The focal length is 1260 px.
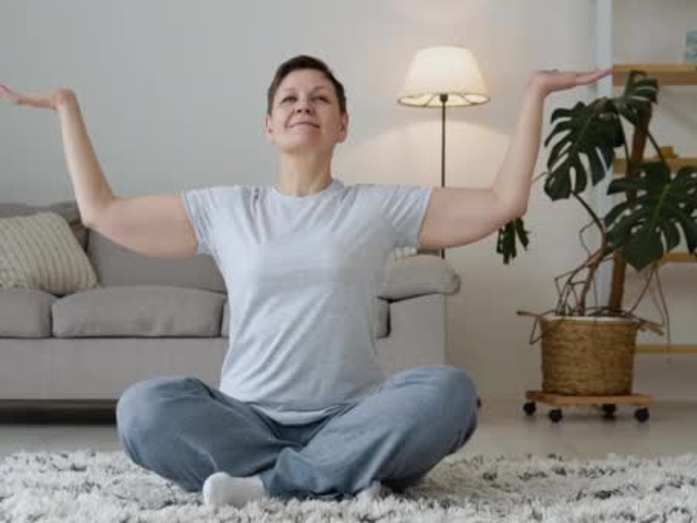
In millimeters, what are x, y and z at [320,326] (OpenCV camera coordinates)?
(-49, 112, 2177)

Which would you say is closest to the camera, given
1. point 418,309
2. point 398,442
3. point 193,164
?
point 398,442

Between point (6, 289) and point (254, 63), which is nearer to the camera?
point (6, 289)

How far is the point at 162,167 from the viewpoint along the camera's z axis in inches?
211

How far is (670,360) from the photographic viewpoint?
5420 mm

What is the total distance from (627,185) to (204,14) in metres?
2.04

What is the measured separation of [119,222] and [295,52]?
10.6 feet

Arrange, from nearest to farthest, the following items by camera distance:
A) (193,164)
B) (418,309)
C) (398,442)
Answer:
(398,442) → (418,309) → (193,164)

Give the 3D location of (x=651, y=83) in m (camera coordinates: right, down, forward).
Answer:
(1.09, -0.64, 4.55)

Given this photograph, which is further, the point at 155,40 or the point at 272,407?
the point at 155,40

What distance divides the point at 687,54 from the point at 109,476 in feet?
11.7

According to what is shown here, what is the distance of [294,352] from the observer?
7.17ft

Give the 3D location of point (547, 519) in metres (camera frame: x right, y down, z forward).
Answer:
(0.32, 0.41, 2.04)

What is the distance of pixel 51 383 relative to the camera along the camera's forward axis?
4.06m

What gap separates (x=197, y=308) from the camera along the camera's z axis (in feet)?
13.5

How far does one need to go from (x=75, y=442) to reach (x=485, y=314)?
227 cm

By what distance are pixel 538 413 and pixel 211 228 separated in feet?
8.69

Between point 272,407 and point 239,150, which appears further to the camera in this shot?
point 239,150

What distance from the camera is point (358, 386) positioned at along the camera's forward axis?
2.23m

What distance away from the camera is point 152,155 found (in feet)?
17.6

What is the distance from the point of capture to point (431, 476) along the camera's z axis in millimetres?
2639

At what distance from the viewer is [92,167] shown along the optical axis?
223 centimetres

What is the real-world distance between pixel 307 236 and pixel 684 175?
2.52 metres
